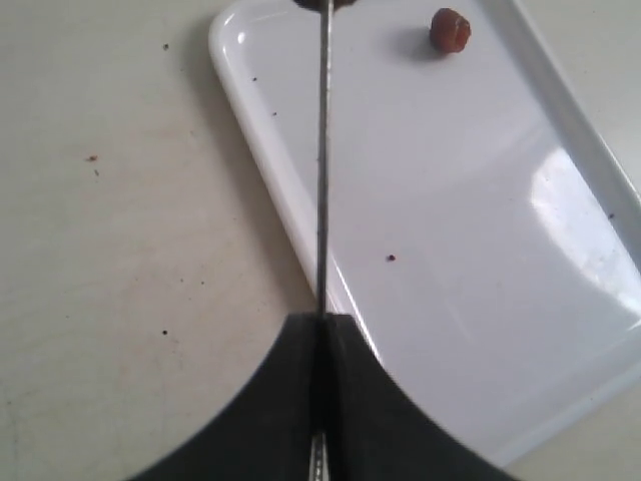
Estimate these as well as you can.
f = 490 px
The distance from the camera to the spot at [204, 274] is 23 cm.
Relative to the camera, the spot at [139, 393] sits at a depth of 21 cm.
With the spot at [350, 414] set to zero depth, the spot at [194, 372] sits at 14 cm.
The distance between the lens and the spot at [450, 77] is 29 cm.
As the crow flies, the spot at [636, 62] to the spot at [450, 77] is 14 cm.
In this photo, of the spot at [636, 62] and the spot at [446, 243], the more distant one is the spot at [636, 62].
